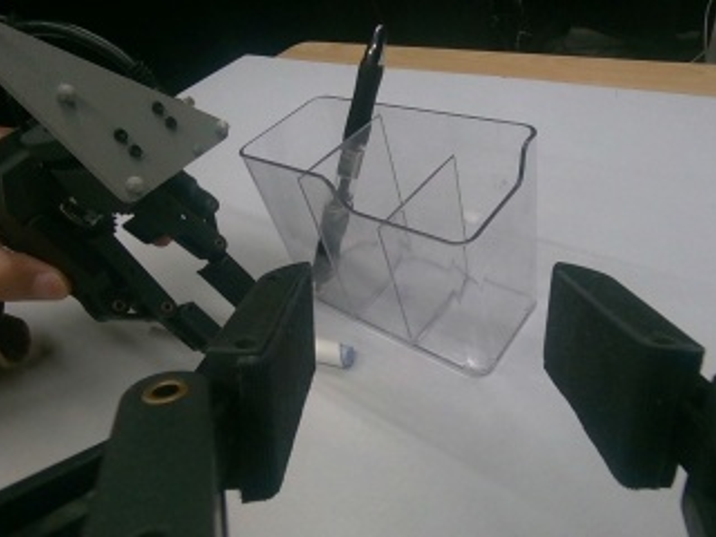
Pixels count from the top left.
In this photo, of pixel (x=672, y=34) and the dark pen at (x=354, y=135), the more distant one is pixel (x=672, y=34).
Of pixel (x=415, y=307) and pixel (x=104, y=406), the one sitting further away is pixel (x=104, y=406).
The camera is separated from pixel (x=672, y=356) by 0.063 m.
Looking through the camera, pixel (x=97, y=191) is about 0.201 m away.
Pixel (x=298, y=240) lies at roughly 0.255 m from the camera.
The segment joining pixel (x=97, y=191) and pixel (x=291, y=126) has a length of 0.100 m.
